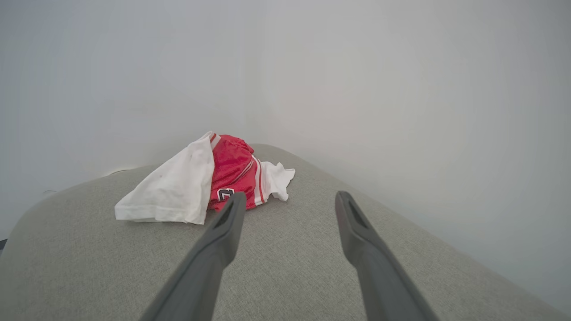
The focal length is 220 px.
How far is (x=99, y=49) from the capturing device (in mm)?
648

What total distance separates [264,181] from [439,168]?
0.335 m

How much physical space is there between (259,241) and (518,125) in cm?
41.8

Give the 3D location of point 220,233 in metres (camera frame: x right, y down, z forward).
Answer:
(-0.024, 0.028, 0.083)

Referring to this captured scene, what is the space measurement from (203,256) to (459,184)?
477 mm

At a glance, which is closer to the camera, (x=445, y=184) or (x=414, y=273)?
(x=414, y=273)

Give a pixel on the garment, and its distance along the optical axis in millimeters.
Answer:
[209,178], 302 millimeters

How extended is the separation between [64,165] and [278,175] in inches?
31.52

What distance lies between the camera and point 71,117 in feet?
2.232

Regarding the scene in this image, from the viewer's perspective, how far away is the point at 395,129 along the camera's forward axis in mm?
462

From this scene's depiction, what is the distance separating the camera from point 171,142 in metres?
0.890

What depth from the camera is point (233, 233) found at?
8.7cm

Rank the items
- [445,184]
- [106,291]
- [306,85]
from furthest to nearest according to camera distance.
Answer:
1. [306,85]
2. [445,184]
3. [106,291]

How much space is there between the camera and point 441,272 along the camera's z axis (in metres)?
0.269

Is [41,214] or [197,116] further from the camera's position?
[197,116]

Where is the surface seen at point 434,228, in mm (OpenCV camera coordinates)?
(310, 142, 446)

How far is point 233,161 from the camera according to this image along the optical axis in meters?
0.333

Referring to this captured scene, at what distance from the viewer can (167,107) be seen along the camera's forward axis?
0.824 metres
